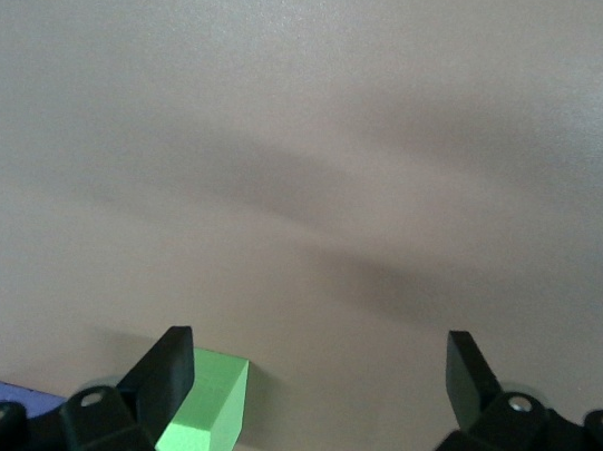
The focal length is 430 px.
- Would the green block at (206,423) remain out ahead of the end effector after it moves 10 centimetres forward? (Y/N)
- N
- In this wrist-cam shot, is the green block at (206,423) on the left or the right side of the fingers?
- left
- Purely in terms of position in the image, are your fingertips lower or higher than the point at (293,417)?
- higher
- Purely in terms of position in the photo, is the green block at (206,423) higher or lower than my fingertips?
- lower
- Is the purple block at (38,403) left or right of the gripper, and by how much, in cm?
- 21.1 centimetres to the left
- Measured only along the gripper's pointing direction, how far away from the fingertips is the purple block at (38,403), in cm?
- 13.4 centimetres
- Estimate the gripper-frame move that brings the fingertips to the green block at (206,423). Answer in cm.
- 6.6 centimetres to the left; 7.1 centimetres down; 6.1 centimetres forward
